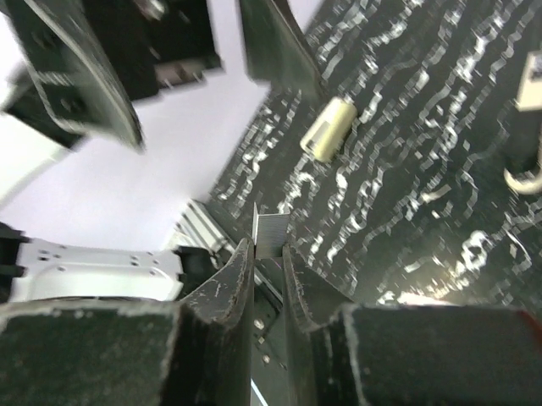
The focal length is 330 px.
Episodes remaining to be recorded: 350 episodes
Q: Compute the depth of the surface at (129,144) in camera coordinates.
A: About 0.130 metres
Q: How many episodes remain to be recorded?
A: 350 episodes
Q: Camera-to-pinched staple strip at (271,235) range?
A: About 0.137 metres
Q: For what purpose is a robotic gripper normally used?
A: Grasping and moving objects
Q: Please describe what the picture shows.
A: Two dark gripper fingers hold a thin, pale strip at their tips beside a dark, white-veined surface bearing a small yellowish object, with other robotic equipment visible at the left.
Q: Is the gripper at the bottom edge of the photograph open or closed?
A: Closed, or nearly so
